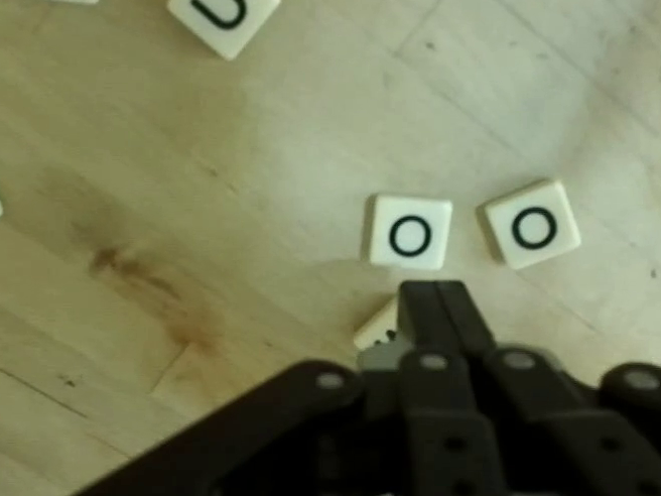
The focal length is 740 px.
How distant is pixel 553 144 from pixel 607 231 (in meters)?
0.028

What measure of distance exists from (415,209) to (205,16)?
6.8 cm

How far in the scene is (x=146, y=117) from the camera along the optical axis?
6.96 inches

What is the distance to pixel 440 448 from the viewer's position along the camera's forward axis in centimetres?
9.6

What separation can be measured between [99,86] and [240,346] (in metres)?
0.079

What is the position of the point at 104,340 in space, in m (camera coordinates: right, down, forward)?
(-0.063, 0.026, 0.203)

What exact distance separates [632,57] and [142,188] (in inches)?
4.71

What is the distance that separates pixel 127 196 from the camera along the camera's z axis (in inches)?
7.30

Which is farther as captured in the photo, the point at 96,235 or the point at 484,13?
the point at 96,235

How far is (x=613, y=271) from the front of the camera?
0.638ft

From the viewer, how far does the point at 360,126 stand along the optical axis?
7.02 inches

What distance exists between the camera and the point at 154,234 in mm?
190

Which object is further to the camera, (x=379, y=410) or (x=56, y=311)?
(x=56, y=311)

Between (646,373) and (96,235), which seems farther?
(96,235)

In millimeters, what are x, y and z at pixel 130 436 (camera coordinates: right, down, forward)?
(-60, 56, 218)

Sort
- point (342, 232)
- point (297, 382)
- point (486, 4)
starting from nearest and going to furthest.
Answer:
point (297, 382) < point (486, 4) < point (342, 232)

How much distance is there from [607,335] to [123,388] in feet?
0.444

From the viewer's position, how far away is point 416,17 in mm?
168

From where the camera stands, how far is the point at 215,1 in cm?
16.2

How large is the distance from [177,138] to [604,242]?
11.0 cm

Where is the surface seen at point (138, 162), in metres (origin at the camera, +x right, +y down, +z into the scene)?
(-0.048, -0.021, 0.182)

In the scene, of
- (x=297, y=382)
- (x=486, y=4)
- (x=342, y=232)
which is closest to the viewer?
(x=297, y=382)

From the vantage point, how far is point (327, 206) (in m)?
0.187
